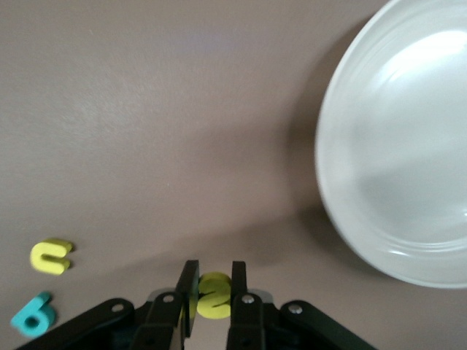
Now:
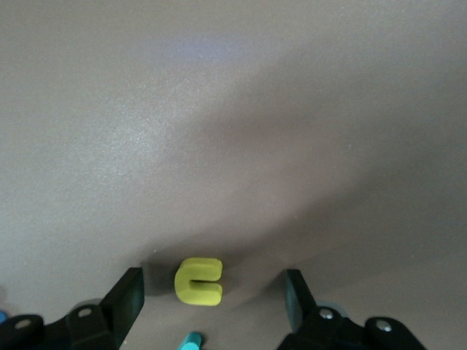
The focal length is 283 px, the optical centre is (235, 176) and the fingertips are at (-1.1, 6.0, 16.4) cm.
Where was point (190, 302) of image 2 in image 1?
[40, 270]
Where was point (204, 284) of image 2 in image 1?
[53, 258]
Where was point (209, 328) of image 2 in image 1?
[56, 290]
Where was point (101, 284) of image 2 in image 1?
out of view
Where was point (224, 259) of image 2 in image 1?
[75, 243]
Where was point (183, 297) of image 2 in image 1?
[35, 266]
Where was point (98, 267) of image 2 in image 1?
out of view
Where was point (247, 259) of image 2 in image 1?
[92, 246]
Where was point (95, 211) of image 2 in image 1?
out of view
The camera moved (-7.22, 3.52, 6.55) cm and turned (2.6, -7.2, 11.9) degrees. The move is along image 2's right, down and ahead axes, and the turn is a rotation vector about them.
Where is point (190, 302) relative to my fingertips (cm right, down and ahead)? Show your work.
Same point in image 1: (40, 270)
Lens distortion: small
Without the rotation = (40, 270) rotated by (-2.6, 7.2, -11.9) degrees = (108, 310)
Shift in x = 108 - 190 = -82 px
Pixels from centre = 108 - 235 = -127 px
Depth = (focal length · move right - pixels from centre · move ahead) / shift = (283 · (-7.22) - (-127) · 6.55) / (-82) = (-2043.26 - (-831.85)) / (-82) = -1211.41 / (-82) = 14.8 cm
Right of the camera = (x - centre x) · depth / focal length = (190 - 235) · 14.8 / 283 = -2.4 cm
Down from the camera = (y - centre y) · depth / focal length = (302 - 176) · 14.8 / 283 = 6.6 cm
From the fingertips = (right, down, depth) - fingertips = (-2.4, 6.6, 14.8) - (-1.1, 6.0, 16.4) = (-1.3, 0.6, -1.6) cm
Between the fingers? yes
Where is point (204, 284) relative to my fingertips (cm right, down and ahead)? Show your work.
Same point in image 1: (53, 258)
Lens distortion: small
Without the rotation = (53, 258) rotated by (-2.6, 7.2, -11.9) degrees = (118, 297)
Shift in x = 118 - 204 = -86 px
Pixels from centre = 118 - 235 = -117 px
Depth = (focal length · move right - pixels from centre · move ahead) / shift = (283 · (-7.22) - (-117) · 6.55) / (-86) = (-2043.26 - (-766.35)) / (-86) = -1276.91 / (-86) = 14.8 cm
Right of the camera = (x - centre x) · depth / focal length = (204 - 235) · 14.8 / 283 = -1.6 cm
Down from the camera = (y - centre y) · depth / focal length = (284 - 176) · 14.8 / 283 = 5.6 cm
From the fingertips = (right, down, depth) - fingertips = (-1.6, 5.6, 14.8) - (-1.1, 6.0, 16.4) = (-0.5, -0.4, -1.6) cm
Between the fingers? yes
